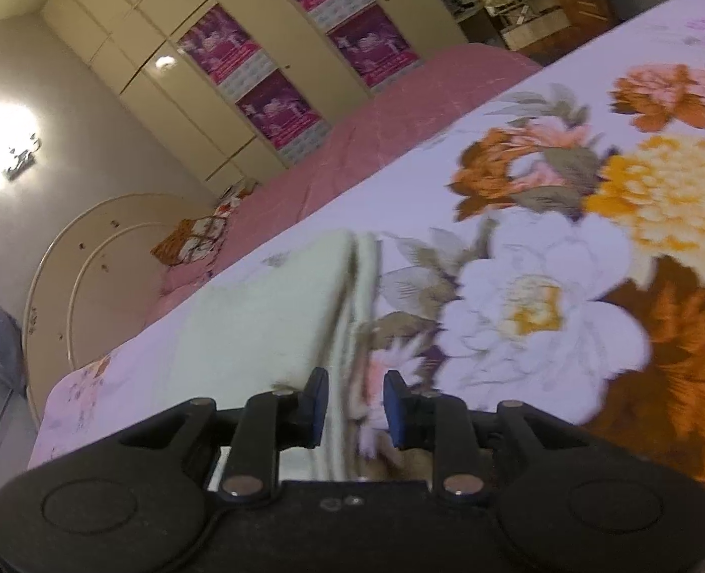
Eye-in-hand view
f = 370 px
the cream headboard at (x=63, y=270) observed depth: 4.2 ft
point (x=314, y=163) depth estimate: 5.5 ft
camera-to-point (x=510, y=217) distance: 0.7 ft
camera depth of point (x=313, y=194): 4.2 ft
point (x=242, y=173) depth estimate: 8.1 ft
